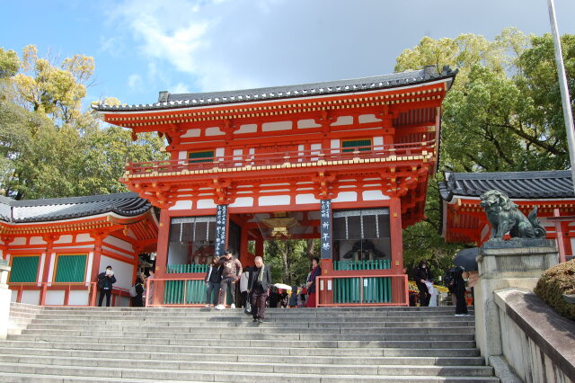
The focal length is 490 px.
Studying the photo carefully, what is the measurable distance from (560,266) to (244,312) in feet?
23.4

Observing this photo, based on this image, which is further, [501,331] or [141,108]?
[141,108]

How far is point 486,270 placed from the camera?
7652 mm

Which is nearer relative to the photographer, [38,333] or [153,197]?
[38,333]

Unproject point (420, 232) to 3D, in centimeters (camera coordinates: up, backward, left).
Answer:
(-199, -2380, -645)

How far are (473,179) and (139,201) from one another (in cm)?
1292

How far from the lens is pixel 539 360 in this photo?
5.55m

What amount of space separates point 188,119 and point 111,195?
660 centimetres

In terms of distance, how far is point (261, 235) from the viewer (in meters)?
19.9

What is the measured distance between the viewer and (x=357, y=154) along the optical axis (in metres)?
15.0

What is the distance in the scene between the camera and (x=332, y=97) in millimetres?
15367

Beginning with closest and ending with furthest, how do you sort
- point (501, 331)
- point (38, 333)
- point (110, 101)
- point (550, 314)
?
1. point (550, 314)
2. point (501, 331)
3. point (38, 333)
4. point (110, 101)

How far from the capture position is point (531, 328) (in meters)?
5.71

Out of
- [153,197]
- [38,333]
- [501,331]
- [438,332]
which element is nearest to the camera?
[501,331]

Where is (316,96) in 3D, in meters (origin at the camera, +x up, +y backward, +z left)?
(2.98, -15.34, -0.92)

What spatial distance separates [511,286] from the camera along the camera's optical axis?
7.39 m

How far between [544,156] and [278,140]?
12.9m

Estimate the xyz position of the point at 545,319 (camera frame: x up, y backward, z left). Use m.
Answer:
(-1.52, -5.79, -3.06)

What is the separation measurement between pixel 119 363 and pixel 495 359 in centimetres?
617

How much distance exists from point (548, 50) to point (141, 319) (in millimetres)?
21034

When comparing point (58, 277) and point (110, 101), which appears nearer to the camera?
point (58, 277)

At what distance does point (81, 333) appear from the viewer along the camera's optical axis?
1097 cm

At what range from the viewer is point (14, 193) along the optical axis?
31094mm
